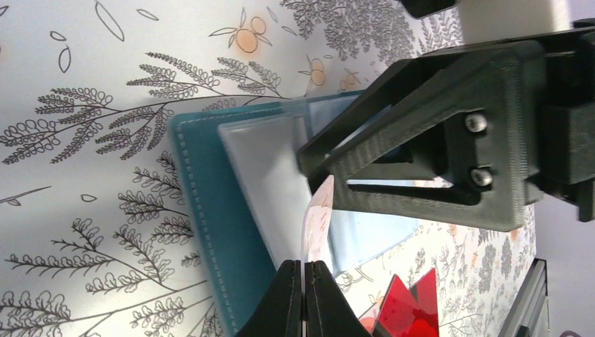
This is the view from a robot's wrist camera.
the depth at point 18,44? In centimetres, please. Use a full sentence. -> In camera coordinates, point 18,44 has a depth of 8.6 cm.
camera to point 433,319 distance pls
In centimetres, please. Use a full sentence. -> The distance between the lens and point 433,319 is 27.1 cm.
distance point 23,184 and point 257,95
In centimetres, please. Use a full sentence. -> Taking depth into account, point 23,184 and point 257,95 are 9.1 cm apart.
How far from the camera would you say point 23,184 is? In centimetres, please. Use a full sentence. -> Measured from the camera, point 23,184 is 8.7 cm away.
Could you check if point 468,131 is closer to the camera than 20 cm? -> yes
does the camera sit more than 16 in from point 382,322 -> no
